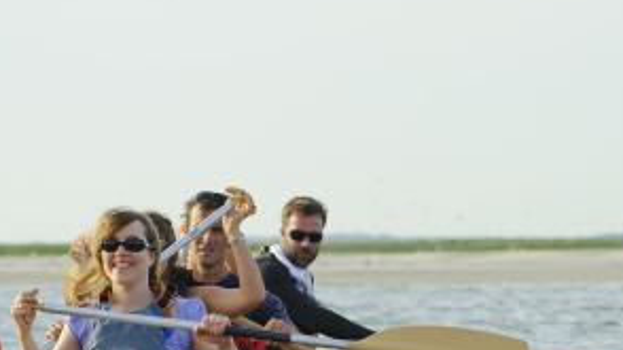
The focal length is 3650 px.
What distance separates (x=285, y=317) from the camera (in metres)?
22.1

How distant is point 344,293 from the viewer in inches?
2976

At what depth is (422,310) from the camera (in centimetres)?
6340

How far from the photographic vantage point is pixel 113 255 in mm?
16325

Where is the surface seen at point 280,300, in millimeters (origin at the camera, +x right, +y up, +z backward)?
(-190, -774, -22598)

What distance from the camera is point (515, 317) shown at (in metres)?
59.5

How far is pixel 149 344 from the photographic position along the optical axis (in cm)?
1706

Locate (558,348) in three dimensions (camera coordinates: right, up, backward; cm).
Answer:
(307, -216, -4530)

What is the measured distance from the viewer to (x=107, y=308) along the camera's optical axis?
16.8 meters

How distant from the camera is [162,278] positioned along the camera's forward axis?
17.5 meters

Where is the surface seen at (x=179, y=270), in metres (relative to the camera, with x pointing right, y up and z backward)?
(-0.75, -0.54, -20.82)

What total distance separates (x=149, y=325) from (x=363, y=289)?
62.0m

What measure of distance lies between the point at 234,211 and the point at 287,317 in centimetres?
399

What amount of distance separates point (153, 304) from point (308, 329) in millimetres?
5983

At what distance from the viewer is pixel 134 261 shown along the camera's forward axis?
53.9ft

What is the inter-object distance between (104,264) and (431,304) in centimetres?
5104

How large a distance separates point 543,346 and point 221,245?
25367 millimetres
